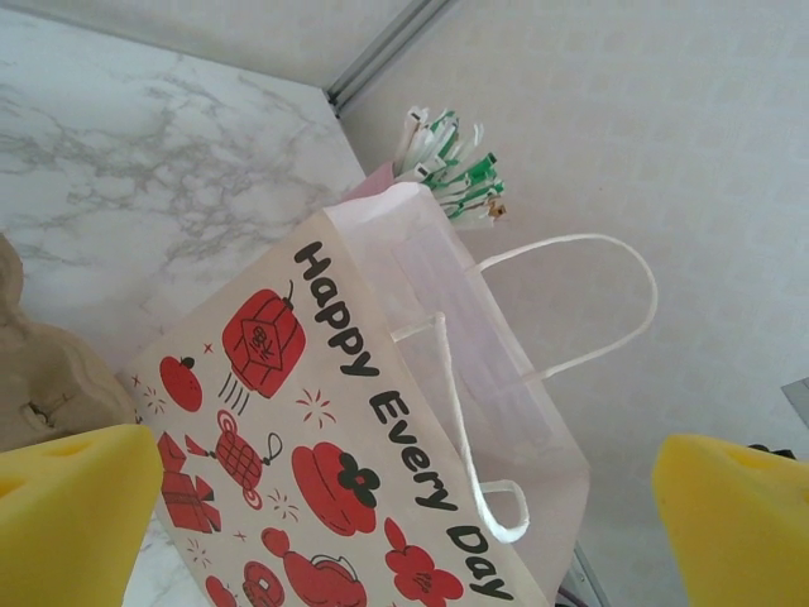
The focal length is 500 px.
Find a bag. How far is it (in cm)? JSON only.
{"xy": [319, 487], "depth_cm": 26.1}
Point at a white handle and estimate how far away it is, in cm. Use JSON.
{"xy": [532, 376], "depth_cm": 31.2}
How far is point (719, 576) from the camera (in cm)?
7.6
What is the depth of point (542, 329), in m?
0.740
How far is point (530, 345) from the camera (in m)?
0.756
